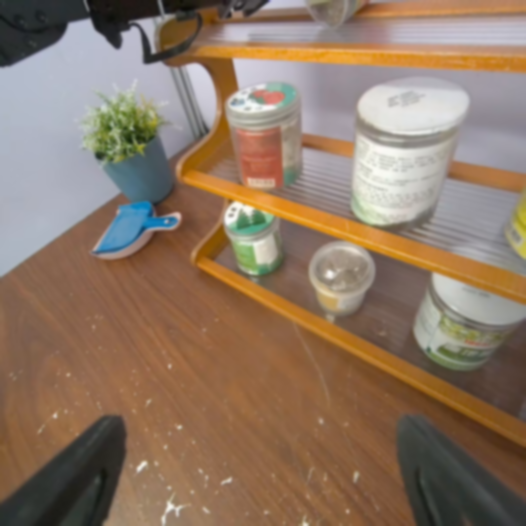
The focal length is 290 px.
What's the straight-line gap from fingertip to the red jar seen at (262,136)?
0.283 metres
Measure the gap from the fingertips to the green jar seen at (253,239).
0.333 metres
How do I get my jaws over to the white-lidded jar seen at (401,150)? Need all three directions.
right 0.121 metres, up 0.059 metres, forward 0.182 metres
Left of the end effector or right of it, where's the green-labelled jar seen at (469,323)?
right
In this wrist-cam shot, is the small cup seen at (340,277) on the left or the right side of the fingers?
right
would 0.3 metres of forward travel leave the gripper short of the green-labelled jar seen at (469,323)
no
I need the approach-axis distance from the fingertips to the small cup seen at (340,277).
0.265 metres
